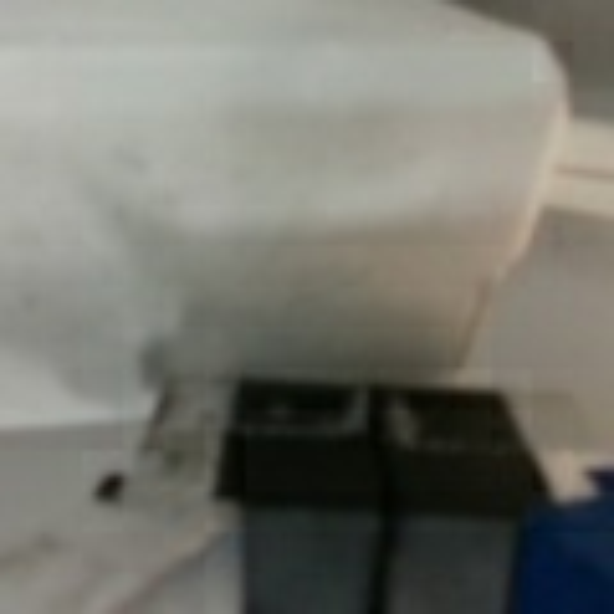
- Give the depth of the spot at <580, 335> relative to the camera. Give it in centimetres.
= 8.2
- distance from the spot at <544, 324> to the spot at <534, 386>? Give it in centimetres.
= 0.9
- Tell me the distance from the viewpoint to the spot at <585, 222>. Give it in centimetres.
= 7.4
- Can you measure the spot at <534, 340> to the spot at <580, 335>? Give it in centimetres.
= 0.5
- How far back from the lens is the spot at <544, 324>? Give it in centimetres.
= 8.2
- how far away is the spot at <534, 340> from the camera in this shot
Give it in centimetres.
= 8.3
